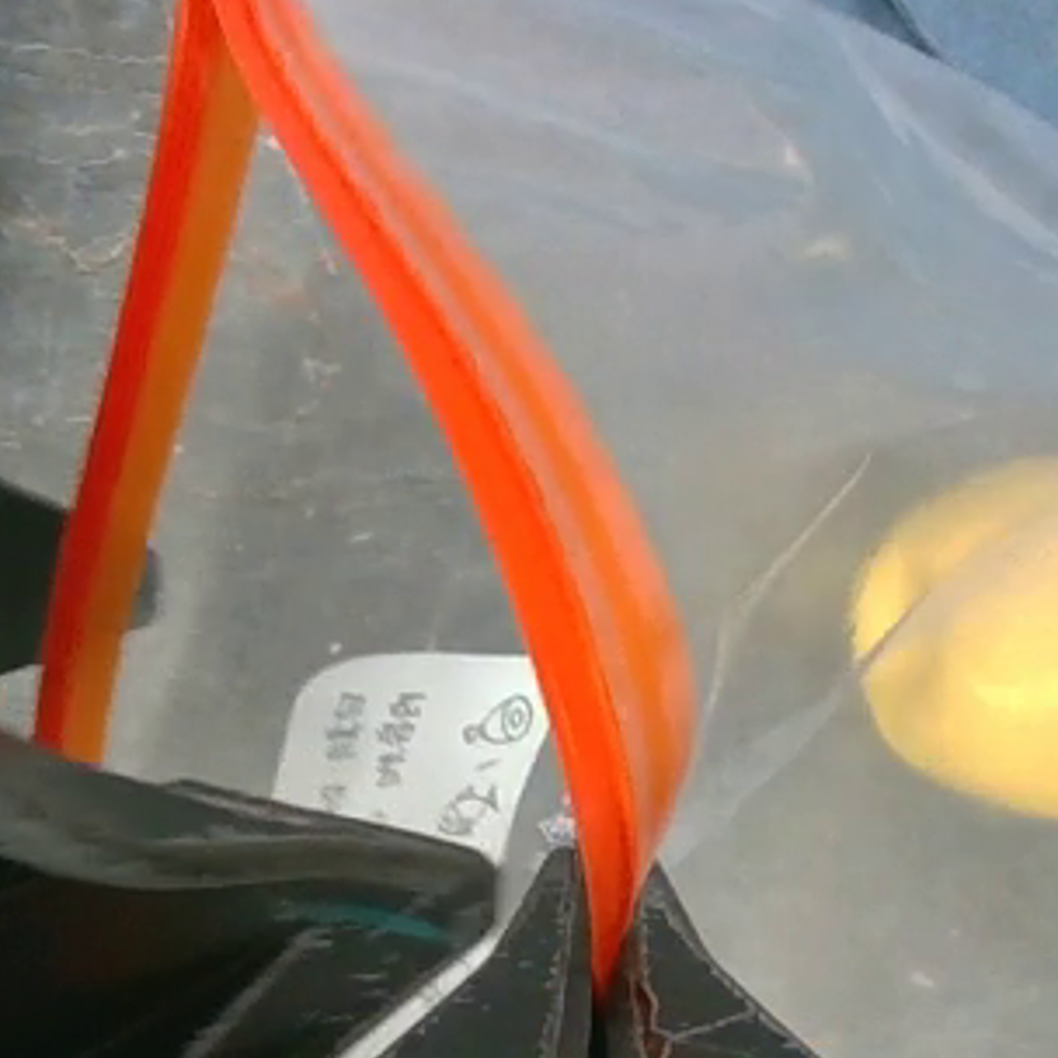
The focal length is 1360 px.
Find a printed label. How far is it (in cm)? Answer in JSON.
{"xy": [429, 767], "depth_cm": 32.0}
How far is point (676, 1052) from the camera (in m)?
0.090
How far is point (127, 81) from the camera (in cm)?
33.4
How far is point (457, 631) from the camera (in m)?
0.326
